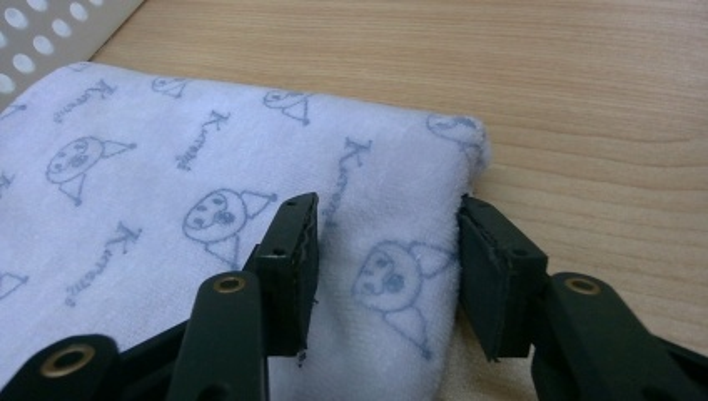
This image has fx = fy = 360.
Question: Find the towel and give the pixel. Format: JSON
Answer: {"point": [169, 186]}

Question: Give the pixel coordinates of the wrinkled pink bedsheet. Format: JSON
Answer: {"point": null}

